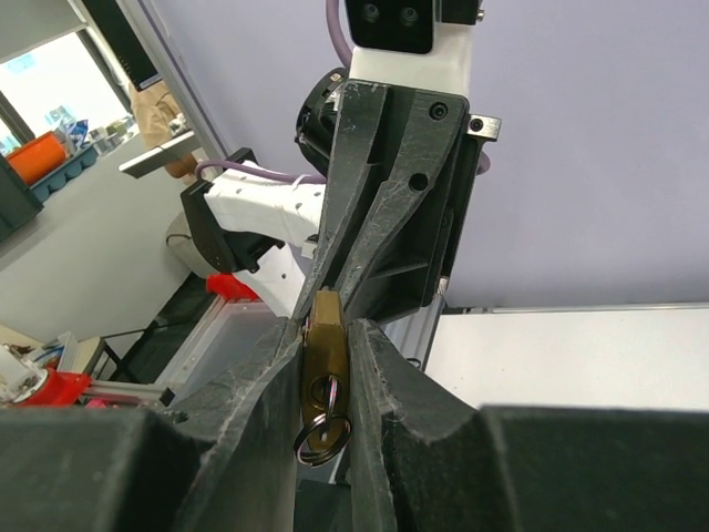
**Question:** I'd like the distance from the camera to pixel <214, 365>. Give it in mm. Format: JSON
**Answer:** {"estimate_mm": 982}

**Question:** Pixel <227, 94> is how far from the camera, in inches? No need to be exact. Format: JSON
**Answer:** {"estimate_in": 30}

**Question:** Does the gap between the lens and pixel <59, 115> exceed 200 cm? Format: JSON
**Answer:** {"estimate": true}

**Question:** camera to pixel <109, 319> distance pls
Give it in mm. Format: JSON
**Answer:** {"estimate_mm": 2399}

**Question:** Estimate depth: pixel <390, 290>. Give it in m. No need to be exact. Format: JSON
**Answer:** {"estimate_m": 0.23}

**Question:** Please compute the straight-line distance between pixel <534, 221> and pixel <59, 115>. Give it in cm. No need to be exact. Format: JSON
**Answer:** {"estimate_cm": 277}

